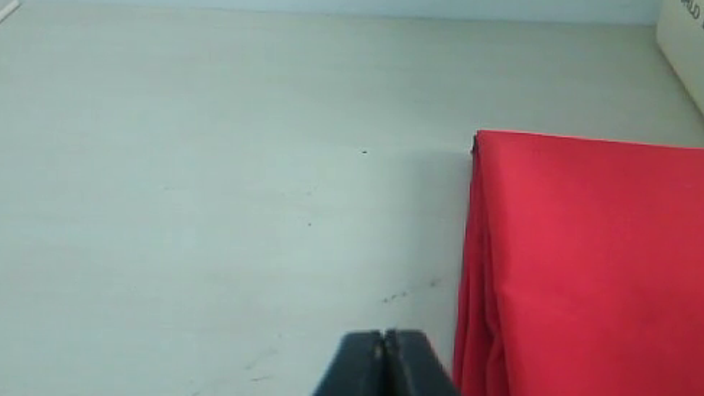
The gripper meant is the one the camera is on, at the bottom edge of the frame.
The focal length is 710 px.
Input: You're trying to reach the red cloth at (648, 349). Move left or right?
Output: It's right for the red cloth.
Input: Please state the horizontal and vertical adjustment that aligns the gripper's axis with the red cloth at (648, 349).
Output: It's 0.120 meters right and 0.107 meters down in the gripper's frame.
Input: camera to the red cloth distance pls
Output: 0.323 meters.
